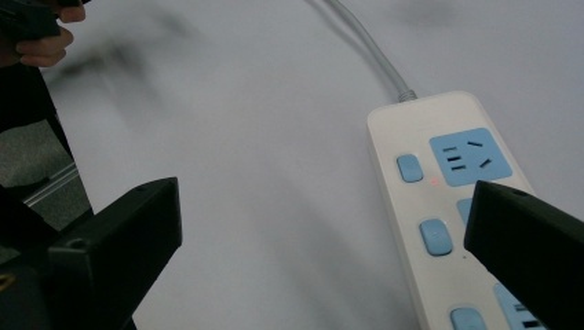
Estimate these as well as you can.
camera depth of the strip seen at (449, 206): 16cm
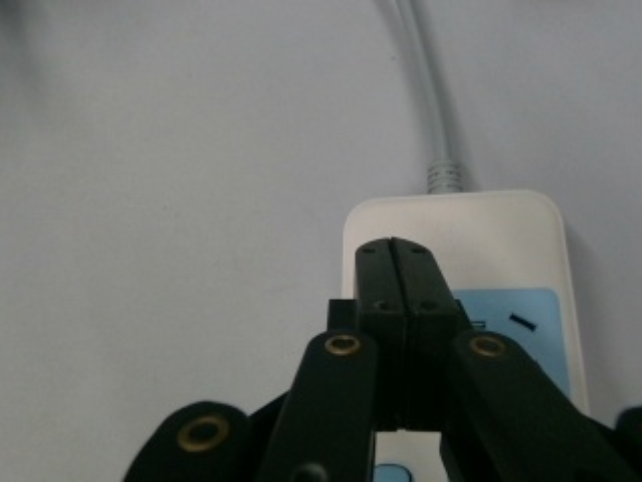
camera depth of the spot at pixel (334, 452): 5cm
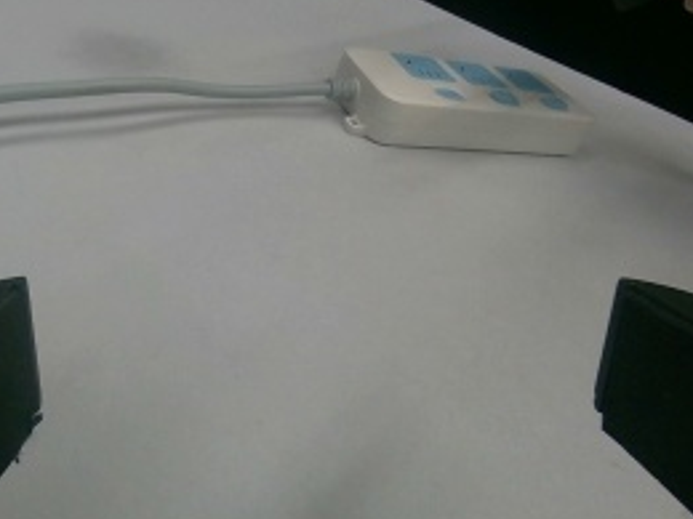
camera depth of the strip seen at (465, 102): 35cm
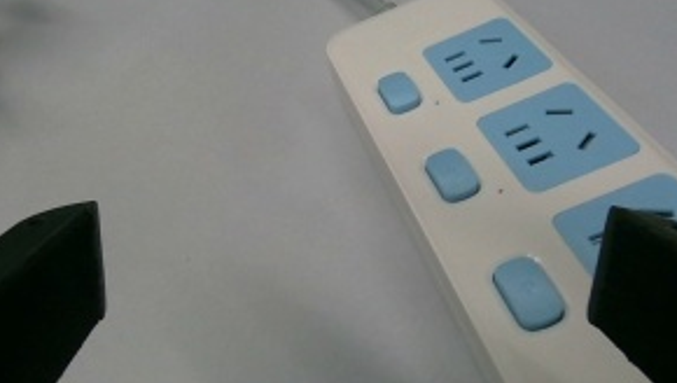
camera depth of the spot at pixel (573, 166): 15cm
